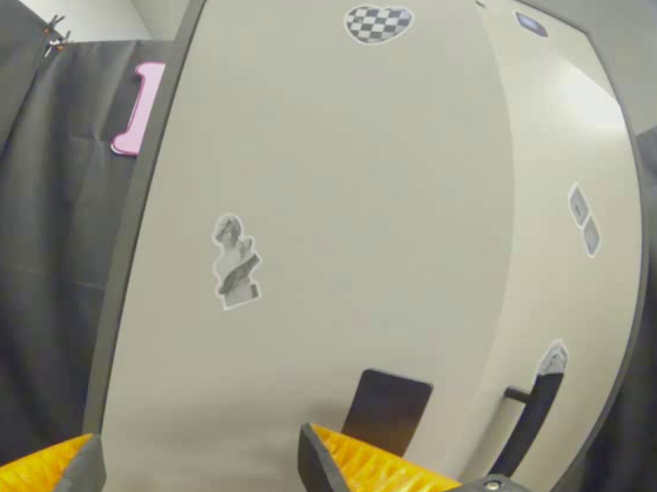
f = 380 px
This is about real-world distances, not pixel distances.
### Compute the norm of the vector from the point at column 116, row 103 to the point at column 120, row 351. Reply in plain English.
Straight-line distance, the point at column 116, row 103 to the point at column 120, row 351: 94.3 centimetres.

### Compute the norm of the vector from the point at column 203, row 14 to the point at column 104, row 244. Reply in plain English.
Straight-line distance, the point at column 203, row 14 to the point at column 104, row 244: 70.8 centimetres.

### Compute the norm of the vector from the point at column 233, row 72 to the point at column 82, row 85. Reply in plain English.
Straight-line distance, the point at column 233, row 72 to the point at column 82, row 85: 95.3 centimetres.

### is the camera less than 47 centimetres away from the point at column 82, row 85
No

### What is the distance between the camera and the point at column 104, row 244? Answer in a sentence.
The point at column 104, row 244 lies at roughly 81.3 centimetres from the camera.

